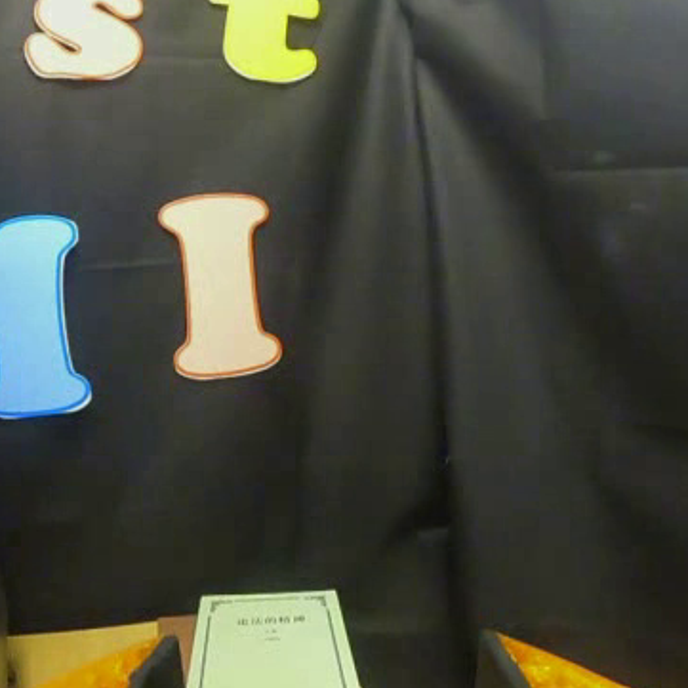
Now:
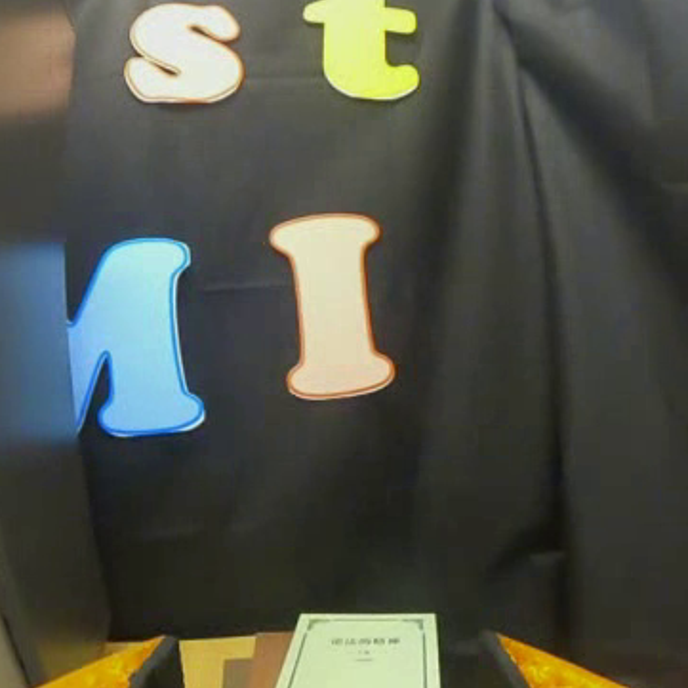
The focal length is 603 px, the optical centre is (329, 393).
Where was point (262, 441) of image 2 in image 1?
[148, 421]
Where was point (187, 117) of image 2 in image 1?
[83, 94]
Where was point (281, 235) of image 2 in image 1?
[170, 214]
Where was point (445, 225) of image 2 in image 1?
[333, 207]
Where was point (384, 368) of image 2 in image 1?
[271, 348]
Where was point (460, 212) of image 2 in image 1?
[347, 196]
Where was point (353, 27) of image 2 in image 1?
[257, 10]
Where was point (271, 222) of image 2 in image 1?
[161, 200]
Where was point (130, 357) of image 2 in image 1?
[16, 336]
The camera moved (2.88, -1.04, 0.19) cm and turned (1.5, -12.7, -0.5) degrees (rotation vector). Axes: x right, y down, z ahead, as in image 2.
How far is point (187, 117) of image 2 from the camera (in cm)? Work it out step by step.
Same point in image 1: (83, 94)
Lens distortion: too large to triangulate
Depth ≈ 83.0 cm
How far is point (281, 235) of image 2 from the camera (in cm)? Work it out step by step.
Same point in image 1: (170, 214)
Lens distortion: too large to triangulate
Depth ≈ 86.1 cm
